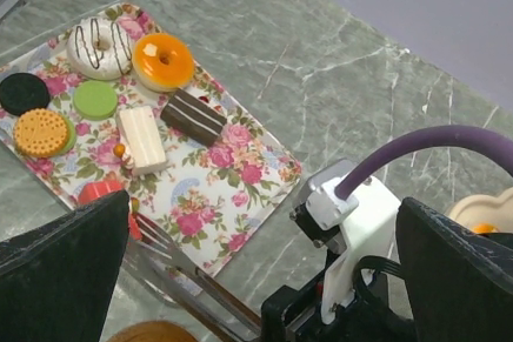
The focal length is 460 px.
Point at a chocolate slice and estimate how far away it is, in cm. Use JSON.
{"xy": [185, 113], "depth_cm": 49.5}
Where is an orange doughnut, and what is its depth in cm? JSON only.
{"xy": [161, 59], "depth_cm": 51.1}
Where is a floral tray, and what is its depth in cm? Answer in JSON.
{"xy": [217, 192], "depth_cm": 50.0}
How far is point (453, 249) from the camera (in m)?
0.10
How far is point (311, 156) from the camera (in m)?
0.57
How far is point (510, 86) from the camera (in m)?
0.71
